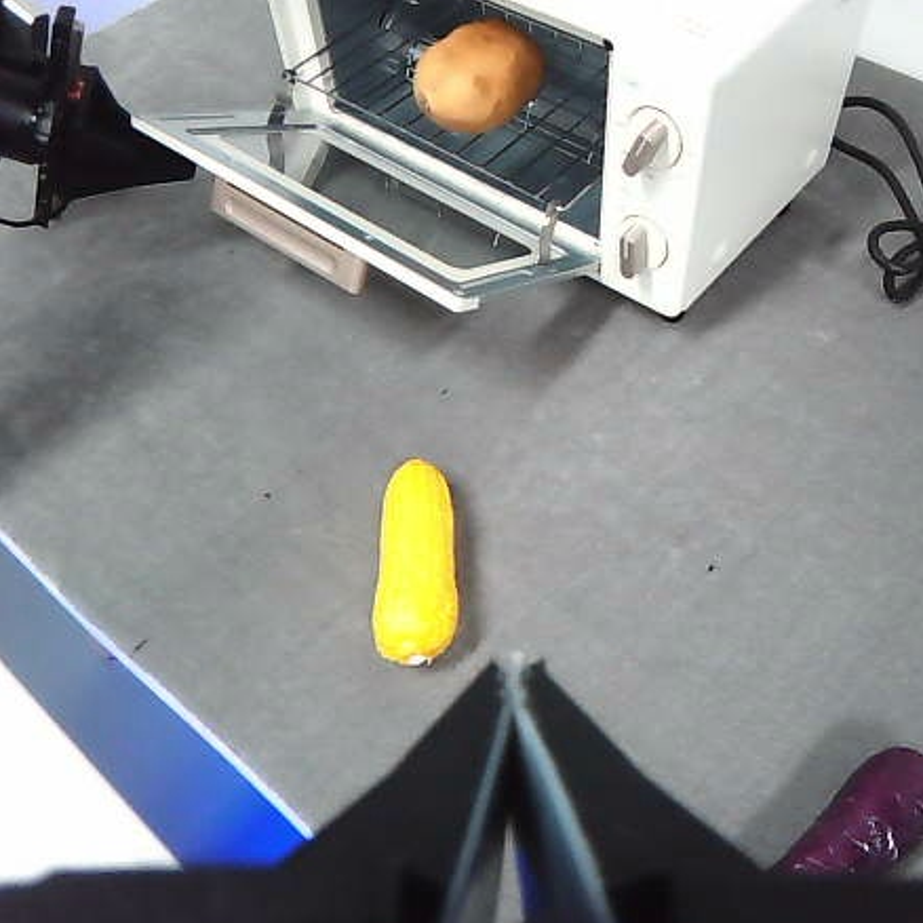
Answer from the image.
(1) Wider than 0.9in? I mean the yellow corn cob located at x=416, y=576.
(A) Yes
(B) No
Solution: (A) Yes
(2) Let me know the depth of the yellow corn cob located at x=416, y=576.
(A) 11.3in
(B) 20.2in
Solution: (B) 20.2in
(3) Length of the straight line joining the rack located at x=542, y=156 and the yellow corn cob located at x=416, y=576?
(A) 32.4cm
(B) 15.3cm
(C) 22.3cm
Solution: (A) 32.4cm
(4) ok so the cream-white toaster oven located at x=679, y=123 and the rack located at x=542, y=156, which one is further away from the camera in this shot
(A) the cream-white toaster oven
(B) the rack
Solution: (B) the rack
